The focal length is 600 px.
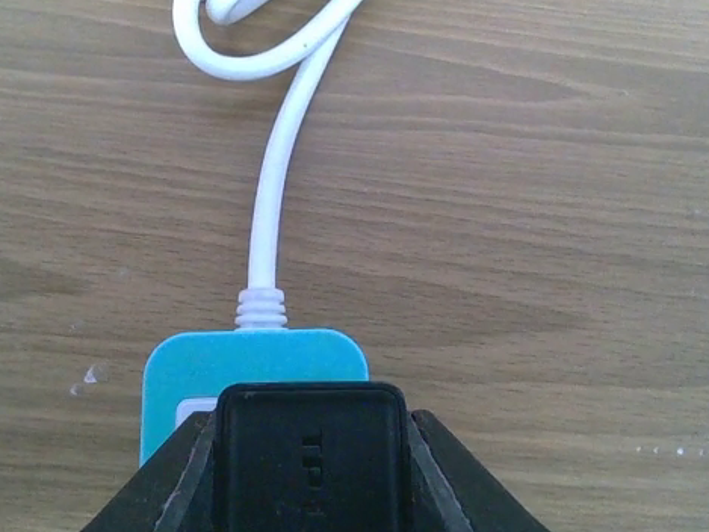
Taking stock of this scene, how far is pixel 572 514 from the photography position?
15.6 centimetres

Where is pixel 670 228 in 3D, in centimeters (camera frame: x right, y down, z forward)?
(9.1, -1.1, 17.8)

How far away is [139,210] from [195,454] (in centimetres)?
10.6

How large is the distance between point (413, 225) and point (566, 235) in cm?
4.4

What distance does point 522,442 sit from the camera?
0.159m

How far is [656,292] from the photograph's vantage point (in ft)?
0.567

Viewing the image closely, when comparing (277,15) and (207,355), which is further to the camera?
(277,15)

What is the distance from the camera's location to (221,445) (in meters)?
0.078

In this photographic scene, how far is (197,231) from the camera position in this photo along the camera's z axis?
0.539ft

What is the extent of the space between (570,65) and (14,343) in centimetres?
18.3

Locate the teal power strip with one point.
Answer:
(256, 357)

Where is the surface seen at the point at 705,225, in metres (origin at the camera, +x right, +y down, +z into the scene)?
(0.101, -0.012, 0.179)

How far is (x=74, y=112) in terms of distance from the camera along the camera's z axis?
0.169 metres

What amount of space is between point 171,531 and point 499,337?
0.120 meters

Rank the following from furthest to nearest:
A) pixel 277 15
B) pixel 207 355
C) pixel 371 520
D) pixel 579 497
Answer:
pixel 277 15 → pixel 579 497 → pixel 207 355 → pixel 371 520

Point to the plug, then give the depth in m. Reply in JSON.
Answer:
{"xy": [309, 475], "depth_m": 0.076}

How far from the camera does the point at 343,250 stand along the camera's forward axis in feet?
0.548

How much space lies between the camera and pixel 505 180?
177 millimetres

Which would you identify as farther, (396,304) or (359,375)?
(396,304)
